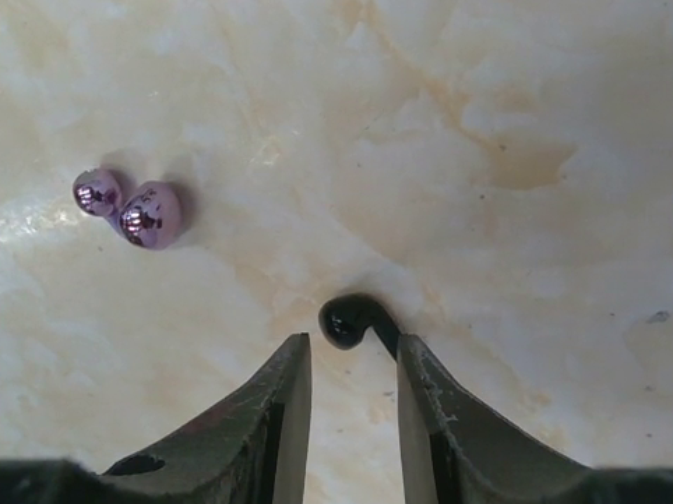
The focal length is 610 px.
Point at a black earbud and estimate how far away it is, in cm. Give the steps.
Pixel: (344, 321)
Edges: (319, 316), (397, 327)
Size in the image = sqrt((397 - 319)^2 + (327 - 316)^2) = 79 px
Real size: about 2.3 cm
Distance = focal length * real size / size in the image = 610 * 2.3 / 79 = 17.8 cm
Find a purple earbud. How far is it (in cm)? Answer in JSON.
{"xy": [130, 210], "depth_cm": 15.7}
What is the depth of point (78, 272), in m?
0.193
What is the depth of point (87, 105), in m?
0.159
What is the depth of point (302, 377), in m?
0.122
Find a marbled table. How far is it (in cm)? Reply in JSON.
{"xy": [644, 134], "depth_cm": 13.6}
